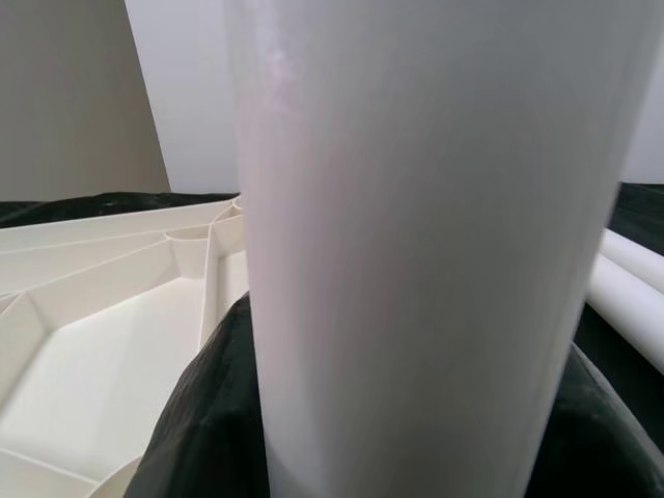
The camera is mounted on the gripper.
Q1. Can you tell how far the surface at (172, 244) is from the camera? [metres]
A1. 0.296

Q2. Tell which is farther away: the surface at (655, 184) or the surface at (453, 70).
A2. surface at (655, 184)

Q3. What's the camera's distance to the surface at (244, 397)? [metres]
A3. 0.059

